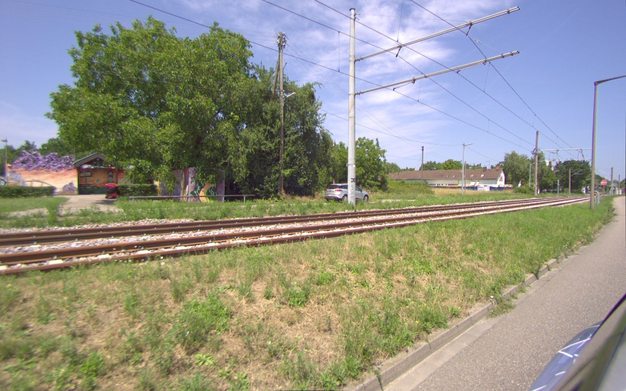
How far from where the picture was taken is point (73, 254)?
5283mm

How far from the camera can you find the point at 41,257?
503 centimetres

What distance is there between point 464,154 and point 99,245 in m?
51.6

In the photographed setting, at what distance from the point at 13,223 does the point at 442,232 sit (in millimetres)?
9975

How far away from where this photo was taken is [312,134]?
24228 mm

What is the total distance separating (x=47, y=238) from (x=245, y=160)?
15.6 metres

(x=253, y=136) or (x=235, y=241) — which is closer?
(x=235, y=241)

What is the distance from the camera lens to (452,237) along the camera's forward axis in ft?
21.6

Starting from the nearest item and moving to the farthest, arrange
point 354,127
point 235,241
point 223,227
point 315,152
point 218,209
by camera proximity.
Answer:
point 235,241 < point 223,227 < point 218,209 < point 354,127 < point 315,152

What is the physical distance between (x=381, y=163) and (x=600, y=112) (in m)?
27.8

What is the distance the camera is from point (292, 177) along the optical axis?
2395 cm

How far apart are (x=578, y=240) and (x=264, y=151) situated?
60.8ft

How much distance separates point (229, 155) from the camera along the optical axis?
20.8 metres

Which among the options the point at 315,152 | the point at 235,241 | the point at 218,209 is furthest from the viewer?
the point at 315,152

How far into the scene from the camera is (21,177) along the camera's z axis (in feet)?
114

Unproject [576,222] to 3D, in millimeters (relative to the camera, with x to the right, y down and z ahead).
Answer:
(10520, 1143, 12703)

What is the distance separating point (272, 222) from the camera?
990 centimetres

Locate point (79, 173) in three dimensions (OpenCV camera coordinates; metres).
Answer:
(-27.41, -2.08, 38.66)

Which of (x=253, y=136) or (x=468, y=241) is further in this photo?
(x=253, y=136)

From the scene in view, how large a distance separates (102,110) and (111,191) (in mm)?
12558

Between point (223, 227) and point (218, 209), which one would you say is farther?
point (218, 209)

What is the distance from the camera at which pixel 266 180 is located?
22.6m

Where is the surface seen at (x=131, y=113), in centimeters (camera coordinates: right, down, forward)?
(-1219, -516, 2228)
